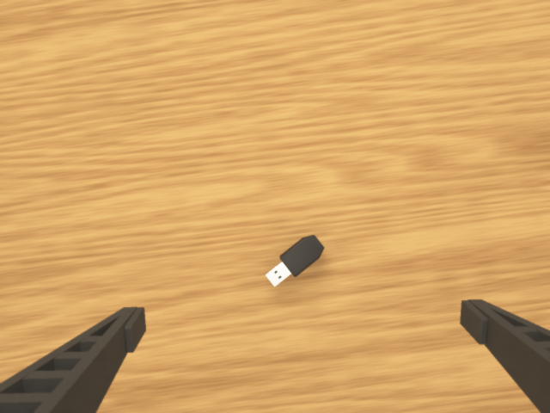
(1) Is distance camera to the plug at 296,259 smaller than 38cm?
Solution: Yep.
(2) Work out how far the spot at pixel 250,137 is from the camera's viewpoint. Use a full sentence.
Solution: The spot at pixel 250,137 appears at a camera distance of 25.6cm.
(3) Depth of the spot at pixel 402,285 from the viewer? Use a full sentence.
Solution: Measured from the camera, the spot at pixel 402,285 is 25.2cm away.
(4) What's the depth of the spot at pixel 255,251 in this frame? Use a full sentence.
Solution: The spot at pixel 255,251 has a depth from the camera of 25.4cm.
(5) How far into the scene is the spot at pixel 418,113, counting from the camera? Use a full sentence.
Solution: The z-distance from the camera to the spot at pixel 418,113 is 25.6cm.
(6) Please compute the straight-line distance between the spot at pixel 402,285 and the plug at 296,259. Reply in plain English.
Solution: Straight-line distance, the spot at pixel 402,285 to the plug at 296,259: 6.3cm.
